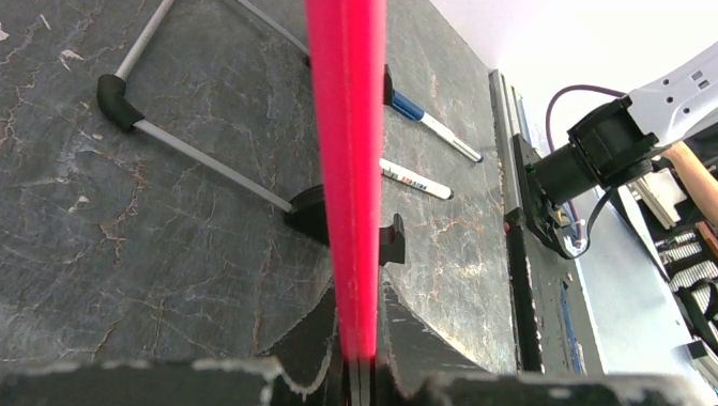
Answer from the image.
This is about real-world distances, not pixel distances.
distance from the spot at (2, 73) to the spot at (385, 314) is roughly 6.9 in
Depth-wise, of the spot at (385, 314) and the spot at (2, 73), the nearer is the spot at (385, 314).
The range from the camera to the spot at (577, 300) is 19.3 in.
